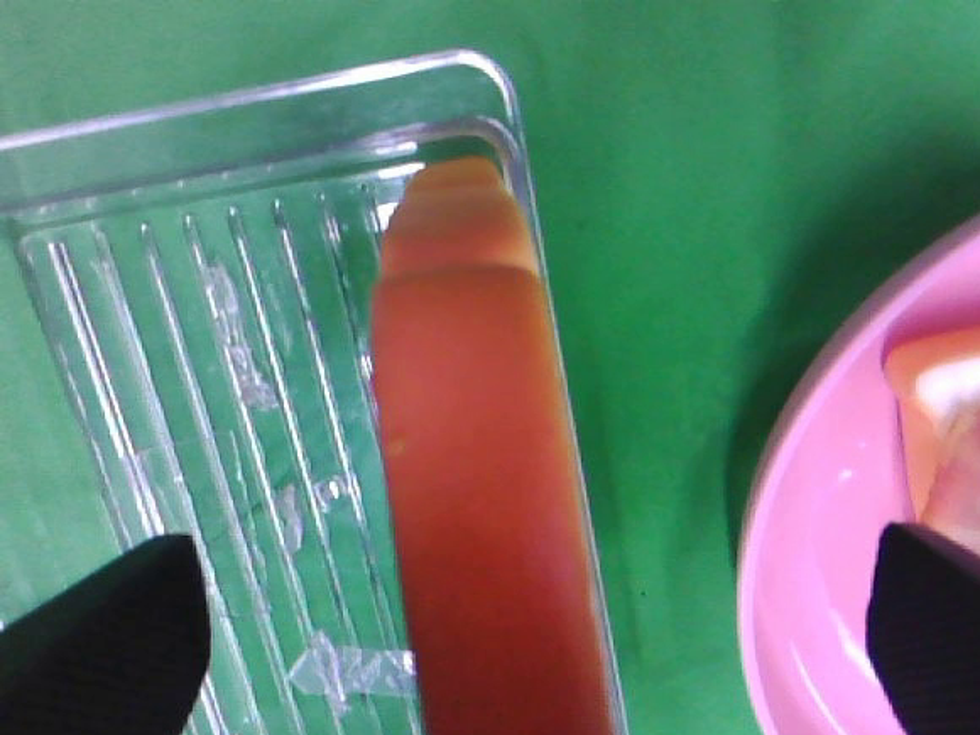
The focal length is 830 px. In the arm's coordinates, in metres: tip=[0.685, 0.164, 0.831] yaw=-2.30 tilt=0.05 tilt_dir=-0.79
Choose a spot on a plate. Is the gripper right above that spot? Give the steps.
Plate: pixel (828, 490)
Where the gripper would land: (530, 372)
Gap right in the picture ≈ 0.078 m
Gap up in the picture ≈ -0.028 m
Picture right, in the arm's axes = (cos(yaw), sin(yaw)) = (cos(-2.30), sin(-2.30)) = (-0.666, -0.746)
Picture up, in the arm's axes = (-sin(yaw), cos(yaw)) = (0.746, -0.666)
Move = gap right × picture right + gap up × picture up = 0.078 × (-0.666, -0.746) + (-0.028) × (0.746, -0.666) = (-0.073, -0.040) m
Target = tip + move = (0.685, 0.164) + (-0.073, -0.040) = (0.612, 0.124) m
Distance to move = √((-0.073)² + (-0.040)²) = 0.083 m
Lined up (within 0.02 m)? 0.083 ≥ 0.02, so no
